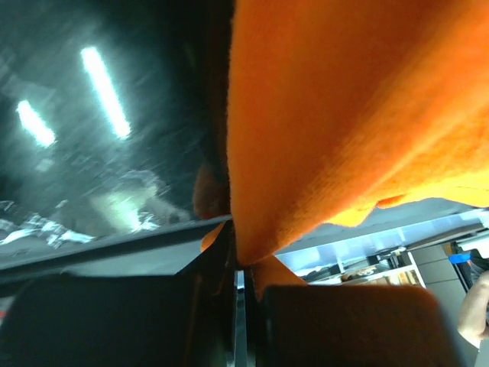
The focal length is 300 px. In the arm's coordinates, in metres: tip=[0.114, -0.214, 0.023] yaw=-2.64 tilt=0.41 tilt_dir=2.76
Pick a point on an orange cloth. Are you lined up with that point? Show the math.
Orange cloth: pixel (359, 102)
Going straight down, the gripper lands at: (235, 200)
Error right in the image: about 0.027 m
Error up in the image: about 0.093 m
Image right, in the arm's axes = (cos(yaw), sin(yaw)) = (cos(-2.64), sin(-2.64)) = (-0.877, -0.481)
Image up, in the arm's axes = (-sin(yaw), cos(yaw)) = (0.481, -0.877)
Move = error right * image right + error up * image up = 0.027 * (-0.877, -0.481) + 0.093 * (0.481, -0.877) = (0.021, -0.095) m
New position = tip + move = (0.114, -0.214) + (0.021, -0.095) = (0.135, -0.309) m
Distance to move = sqrt(0.021^2 + (-0.095)^2) = 0.097 m
Lined up (within 0.02 m)? 0.097 >= 0.02, so no
